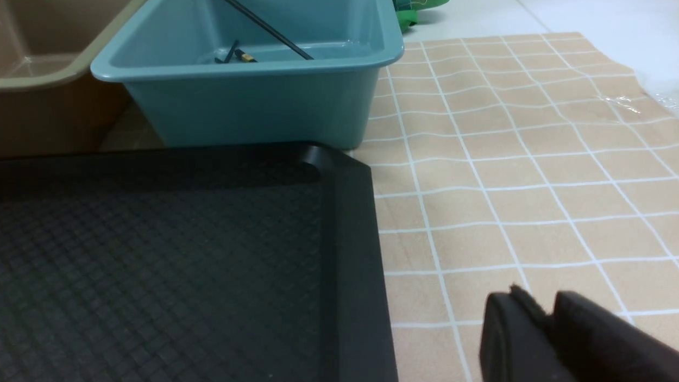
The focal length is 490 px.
Input: The point at (348, 63) and the point at (325, 249): distance, in inches?
Output: about 5.1in
Input: Which of the two, the point at (64, 43) or the point at (325, 249), is further from the camera?
Output: the point at (64, 43)
Input: Compute the norm of the vector from the point at (673, 144) to the point at (64, 43). [inches]
Output: about 25.7in
